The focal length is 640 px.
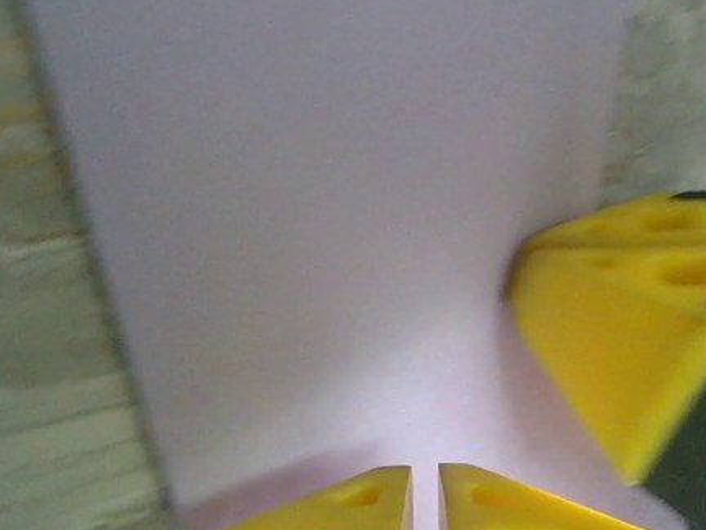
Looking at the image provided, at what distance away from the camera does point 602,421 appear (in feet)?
0.35

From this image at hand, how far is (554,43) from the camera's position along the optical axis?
101mm

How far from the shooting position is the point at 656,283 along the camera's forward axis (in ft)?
0.32

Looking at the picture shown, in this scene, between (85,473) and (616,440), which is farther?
(616,440)

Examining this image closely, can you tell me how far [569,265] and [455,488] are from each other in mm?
47

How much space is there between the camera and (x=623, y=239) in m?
0.11

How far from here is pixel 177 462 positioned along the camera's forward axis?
0.09 meters

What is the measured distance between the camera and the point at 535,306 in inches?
4.54

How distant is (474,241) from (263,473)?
5.0 centimetres

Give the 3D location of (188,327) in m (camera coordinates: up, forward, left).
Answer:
(-0.007, 0.077, 0.019)

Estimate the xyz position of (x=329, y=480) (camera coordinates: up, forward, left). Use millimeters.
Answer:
(-36, 110, 4)

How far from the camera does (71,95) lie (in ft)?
0.19

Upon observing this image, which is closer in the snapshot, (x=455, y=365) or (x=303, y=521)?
(x=303, y=521)

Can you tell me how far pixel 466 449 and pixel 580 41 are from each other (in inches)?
3.42

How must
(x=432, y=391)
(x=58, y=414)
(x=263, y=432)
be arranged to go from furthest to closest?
(x=432, y=391)
(x=263, y=432)
(x=58, y=414)

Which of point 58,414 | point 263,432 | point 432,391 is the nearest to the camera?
point 58,414

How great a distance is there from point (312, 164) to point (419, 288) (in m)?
0.03

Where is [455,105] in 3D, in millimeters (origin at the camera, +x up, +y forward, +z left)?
(23, 91, -15)

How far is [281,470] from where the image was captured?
0.327ft

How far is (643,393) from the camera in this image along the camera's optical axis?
0.10 m

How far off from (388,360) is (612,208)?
2.26 inches

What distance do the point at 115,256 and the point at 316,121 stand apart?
0.089 ft

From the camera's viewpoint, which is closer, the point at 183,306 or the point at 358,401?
the point at 183,306
